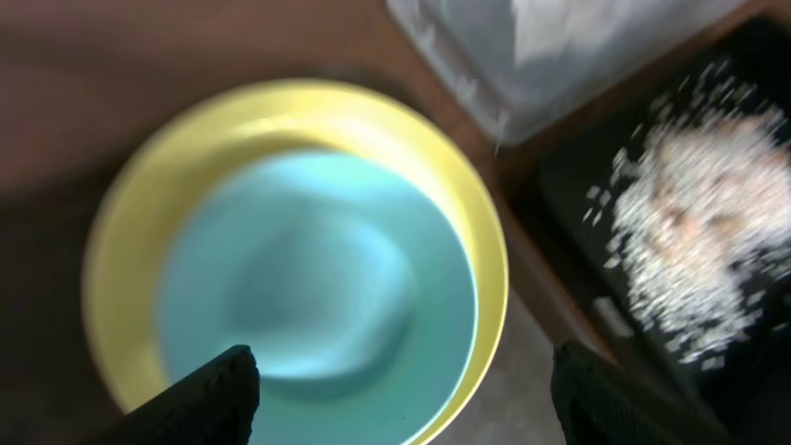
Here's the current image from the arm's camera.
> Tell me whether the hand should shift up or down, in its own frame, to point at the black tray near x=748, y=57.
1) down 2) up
2) up
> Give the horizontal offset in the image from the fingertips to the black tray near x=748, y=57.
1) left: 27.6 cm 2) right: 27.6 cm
2) right: 27.6 cm
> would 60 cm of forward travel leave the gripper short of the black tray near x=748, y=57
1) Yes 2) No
2) No
